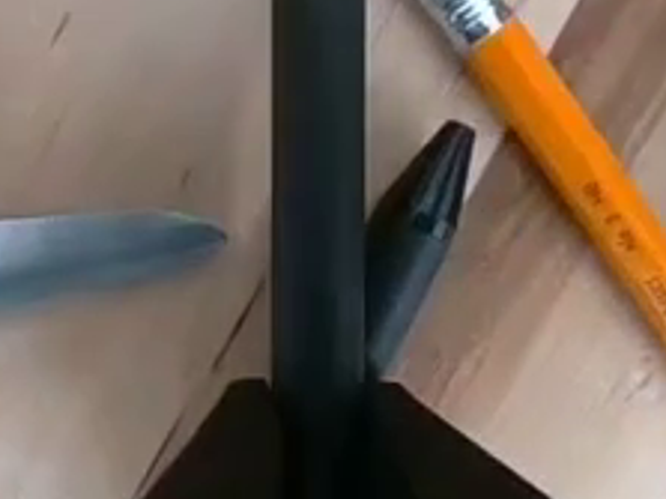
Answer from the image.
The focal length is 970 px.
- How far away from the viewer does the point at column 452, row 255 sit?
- I'd estimate 12 cm.
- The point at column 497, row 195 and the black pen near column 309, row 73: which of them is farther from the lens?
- The point at column 497, row 195 sits farther back.
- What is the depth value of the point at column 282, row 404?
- 10 cm.
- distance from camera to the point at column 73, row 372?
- That's 12 cm.
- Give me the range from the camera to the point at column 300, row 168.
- Close to 10 cm.
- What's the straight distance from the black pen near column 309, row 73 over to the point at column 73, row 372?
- Around 5 cm, point to point.
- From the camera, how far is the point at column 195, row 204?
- 12 cm or so.
